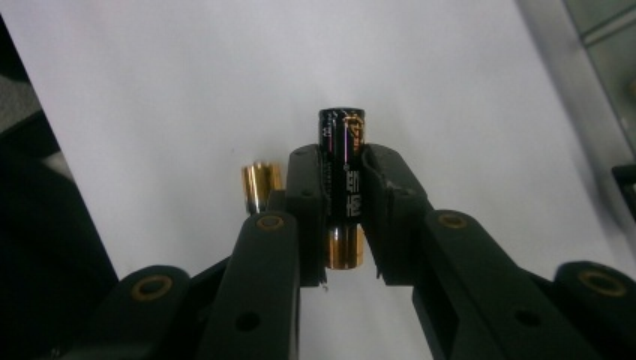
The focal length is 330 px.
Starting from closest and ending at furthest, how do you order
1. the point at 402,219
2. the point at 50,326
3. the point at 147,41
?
the point at 402,219, the point at 147,41, the point at 50,326

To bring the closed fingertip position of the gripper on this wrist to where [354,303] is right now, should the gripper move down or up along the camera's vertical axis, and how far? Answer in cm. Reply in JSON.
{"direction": "down", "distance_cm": 4.3}

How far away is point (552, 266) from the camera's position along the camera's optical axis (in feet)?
0.404

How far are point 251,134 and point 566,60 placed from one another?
0.394 ft

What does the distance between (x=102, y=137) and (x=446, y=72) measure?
0.139 m

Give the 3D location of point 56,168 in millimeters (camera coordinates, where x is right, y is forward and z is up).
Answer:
(-147, 182, 6)

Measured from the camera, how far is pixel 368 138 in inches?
4.94

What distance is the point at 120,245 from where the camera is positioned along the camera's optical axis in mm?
137

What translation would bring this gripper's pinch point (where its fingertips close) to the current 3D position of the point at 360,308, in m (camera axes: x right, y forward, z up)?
(0.008, 0.018, -0.045)

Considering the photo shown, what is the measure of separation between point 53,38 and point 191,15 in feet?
0.194

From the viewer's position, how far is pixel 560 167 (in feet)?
0.395

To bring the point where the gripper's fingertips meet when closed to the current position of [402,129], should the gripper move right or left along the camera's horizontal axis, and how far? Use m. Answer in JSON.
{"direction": "right", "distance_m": 0.024}

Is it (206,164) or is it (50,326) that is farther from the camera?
(50,326)

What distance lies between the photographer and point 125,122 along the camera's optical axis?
133mm

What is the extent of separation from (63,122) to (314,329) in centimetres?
13.5

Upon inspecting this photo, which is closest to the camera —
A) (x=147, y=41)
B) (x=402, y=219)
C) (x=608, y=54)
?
(x=402, y=219)

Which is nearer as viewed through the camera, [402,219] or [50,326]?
[402,219]

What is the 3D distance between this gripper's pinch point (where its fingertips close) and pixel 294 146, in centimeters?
3.1

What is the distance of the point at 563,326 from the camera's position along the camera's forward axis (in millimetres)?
46

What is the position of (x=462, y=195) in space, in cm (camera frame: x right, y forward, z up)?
(5.5, 12.4, -0.6)

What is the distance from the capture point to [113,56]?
0.431ft

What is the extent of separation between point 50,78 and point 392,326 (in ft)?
0.567

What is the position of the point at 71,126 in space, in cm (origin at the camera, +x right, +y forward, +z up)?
(-10.3, 13.5, 2.2)

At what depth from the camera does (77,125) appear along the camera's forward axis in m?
0.135

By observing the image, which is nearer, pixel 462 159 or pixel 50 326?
pixel 462 159

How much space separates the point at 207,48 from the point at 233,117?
1.14 inches

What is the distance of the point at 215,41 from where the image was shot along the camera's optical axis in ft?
0.420
